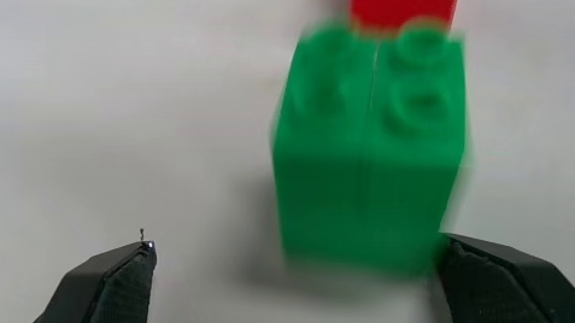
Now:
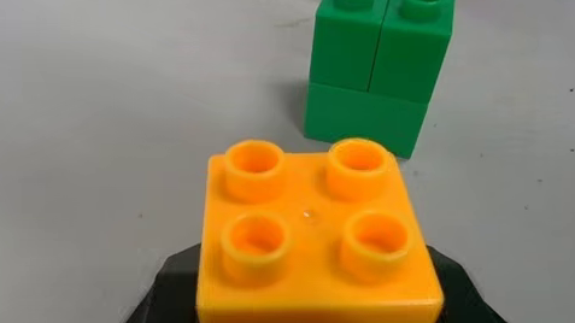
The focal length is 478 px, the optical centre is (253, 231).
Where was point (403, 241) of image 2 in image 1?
moved
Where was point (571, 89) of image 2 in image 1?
out of view
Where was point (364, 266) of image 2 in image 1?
moved
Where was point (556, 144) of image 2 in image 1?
out of view
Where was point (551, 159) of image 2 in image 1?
out of view
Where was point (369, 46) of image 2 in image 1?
moved
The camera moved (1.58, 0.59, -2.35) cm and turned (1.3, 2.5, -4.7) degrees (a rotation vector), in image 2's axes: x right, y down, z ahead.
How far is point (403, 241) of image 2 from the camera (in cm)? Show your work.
In image 1: it moved, so can't triangulate
Depth ≈ 6.5 cm
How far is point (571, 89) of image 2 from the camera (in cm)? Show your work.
In image 1: out of view, so can't triangulate
Depth ≈ 15.9 cm
